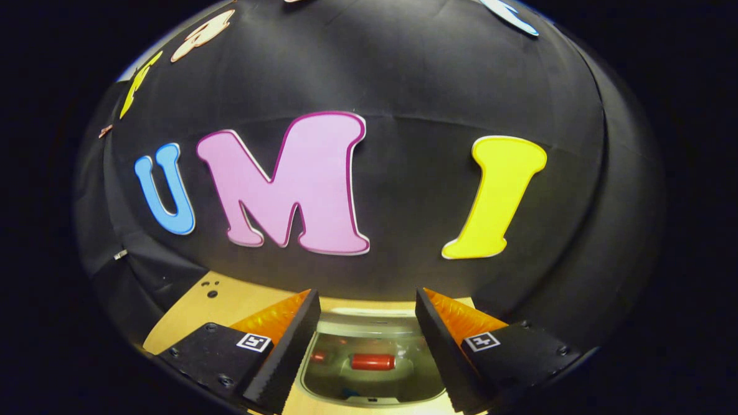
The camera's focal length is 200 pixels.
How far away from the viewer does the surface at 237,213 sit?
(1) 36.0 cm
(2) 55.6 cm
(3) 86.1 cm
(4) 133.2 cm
(1) 36.0 cm
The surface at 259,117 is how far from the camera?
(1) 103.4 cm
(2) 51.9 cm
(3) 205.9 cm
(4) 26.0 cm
(4) 26.0 cm
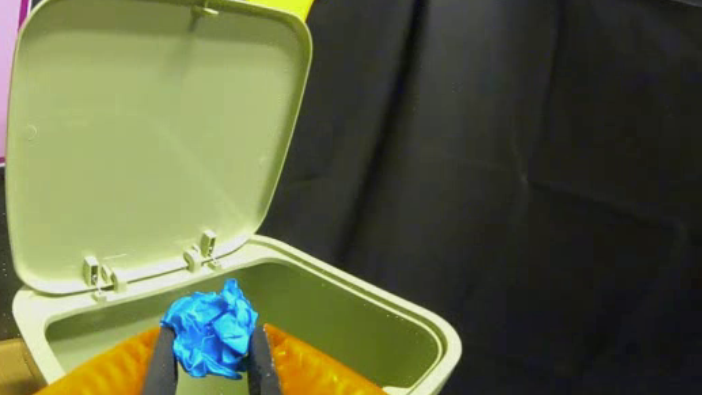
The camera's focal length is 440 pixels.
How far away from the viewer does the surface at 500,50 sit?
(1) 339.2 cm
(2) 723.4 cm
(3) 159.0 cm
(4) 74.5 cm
(4) 74.5 cm
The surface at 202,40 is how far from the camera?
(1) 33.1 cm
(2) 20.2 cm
(2) 20.2 cm
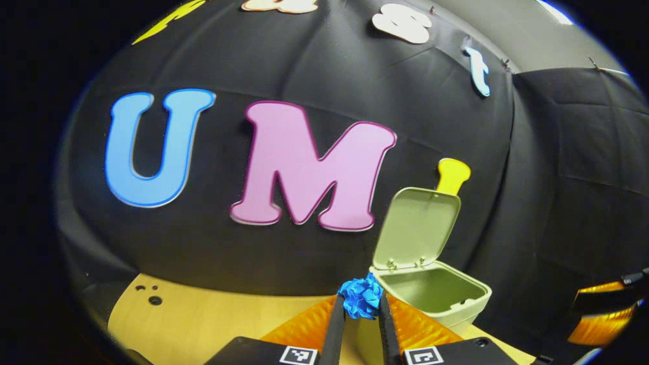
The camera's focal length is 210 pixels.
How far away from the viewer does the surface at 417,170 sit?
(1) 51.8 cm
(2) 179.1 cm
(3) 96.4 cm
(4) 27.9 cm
(1) 51.8 cm
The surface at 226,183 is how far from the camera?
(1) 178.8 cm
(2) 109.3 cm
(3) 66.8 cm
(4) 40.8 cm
(4) 40.8 cm
